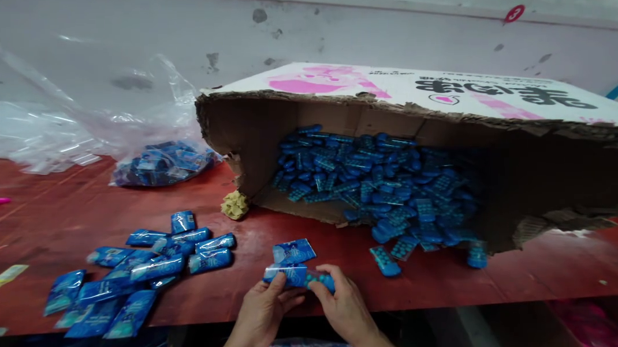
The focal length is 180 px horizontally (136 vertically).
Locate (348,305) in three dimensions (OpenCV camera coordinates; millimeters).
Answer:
(53, 236, 228)

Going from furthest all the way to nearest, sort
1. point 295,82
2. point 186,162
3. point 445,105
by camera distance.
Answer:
point 186,162 → point 295,82 → point 445,105

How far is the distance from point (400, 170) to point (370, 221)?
202mm

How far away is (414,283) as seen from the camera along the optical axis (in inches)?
12.56

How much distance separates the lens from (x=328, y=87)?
25.3 cm

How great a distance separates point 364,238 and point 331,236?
0.249 feet

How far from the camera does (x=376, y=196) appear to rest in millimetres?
429

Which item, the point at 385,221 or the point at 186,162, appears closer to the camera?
the point at 385,221

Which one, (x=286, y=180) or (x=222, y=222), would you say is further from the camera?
(x=286, y=180)

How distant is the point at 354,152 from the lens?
47.0cm

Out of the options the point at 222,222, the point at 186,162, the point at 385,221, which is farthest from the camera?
the point at 186,162

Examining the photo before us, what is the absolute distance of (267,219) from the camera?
1.468 feet

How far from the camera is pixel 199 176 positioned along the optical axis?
0.598 m

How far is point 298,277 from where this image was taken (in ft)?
0.922

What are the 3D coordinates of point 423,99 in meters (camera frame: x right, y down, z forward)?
(0.139, -0.119, 0.217)

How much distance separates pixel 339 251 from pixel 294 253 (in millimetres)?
96

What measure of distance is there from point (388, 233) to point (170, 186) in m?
0.617

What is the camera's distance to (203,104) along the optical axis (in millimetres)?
244

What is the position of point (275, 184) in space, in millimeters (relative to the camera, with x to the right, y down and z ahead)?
(-93, 43, 507)

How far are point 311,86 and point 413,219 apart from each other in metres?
0.408

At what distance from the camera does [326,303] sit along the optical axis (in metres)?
0.242

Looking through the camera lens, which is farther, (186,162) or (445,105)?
(186,162)

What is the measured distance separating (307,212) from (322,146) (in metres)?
0.252
